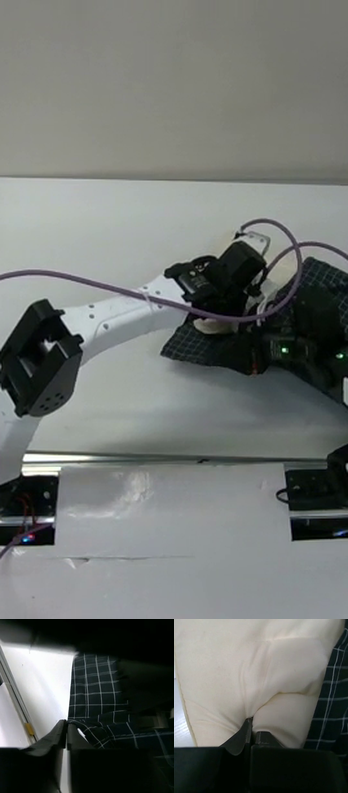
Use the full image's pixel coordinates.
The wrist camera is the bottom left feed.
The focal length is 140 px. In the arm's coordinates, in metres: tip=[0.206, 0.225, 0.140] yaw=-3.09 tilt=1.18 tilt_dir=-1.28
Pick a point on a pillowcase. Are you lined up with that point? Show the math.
Pillowcase: pixel (97, 698)
Spot straight below the gripper: (102, 730)
Offset right in the picture ≈ -0.008 m
Offset up in the picture ≈ 0.059 m
Picture right, in the arm's axes = (cos(yaw), sin(yaw)) = (cos(-3.09), sin(-3.09)) = (-0.999, -0.052)
Picture up, in the arm's axes = (-sin(yaw), cos(yaw)) = (0.052, -0.999)
Move = offset right · picture right + offset up · picture up = -0.008 · (-0.999, -0.052) + 0.059 · (0.052, -0.999) = (0.011, -0.059) m
Target = tip + move = (0.206, 0.225) + (0.011, -0.059) = (0.217, 0.166) m
Distance to move = √(0.011² + (-0.059)²) = 0.060 m
Lined up (within 0.02 m)? 0.060 ≥ 0.02, so no
